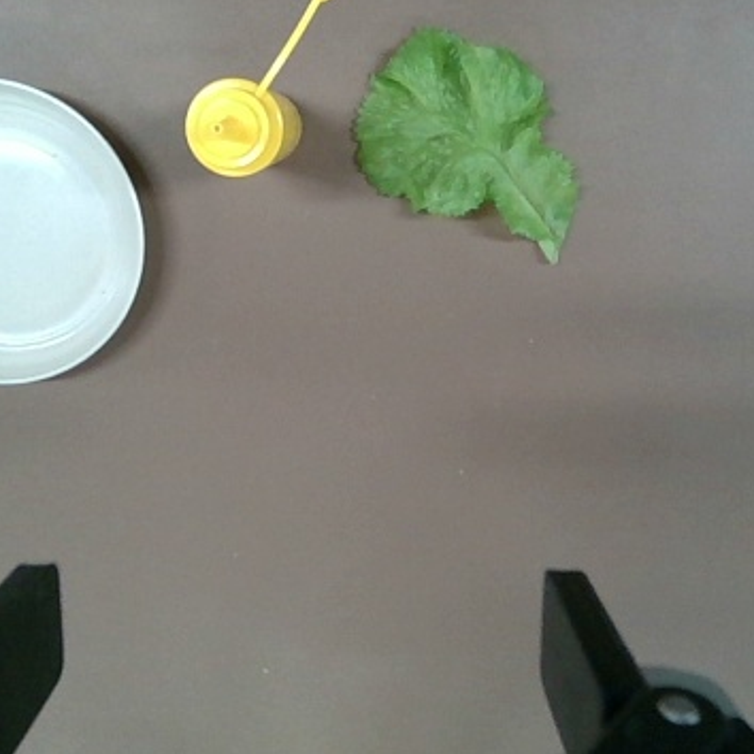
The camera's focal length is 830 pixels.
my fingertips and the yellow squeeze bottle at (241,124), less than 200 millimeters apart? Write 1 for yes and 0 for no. 0
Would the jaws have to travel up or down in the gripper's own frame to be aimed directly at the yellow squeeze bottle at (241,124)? up
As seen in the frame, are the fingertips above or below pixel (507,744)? above
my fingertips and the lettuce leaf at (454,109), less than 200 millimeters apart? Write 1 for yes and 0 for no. 0
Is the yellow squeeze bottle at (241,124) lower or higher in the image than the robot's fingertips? higher
